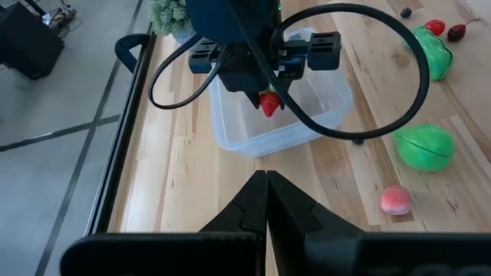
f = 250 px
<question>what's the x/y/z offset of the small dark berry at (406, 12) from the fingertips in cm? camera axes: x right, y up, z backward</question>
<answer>(23.9, 21.9, -27.5)</answer>
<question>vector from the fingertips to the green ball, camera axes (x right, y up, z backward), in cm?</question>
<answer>(16.5, 1.5, -13.2)</answer>
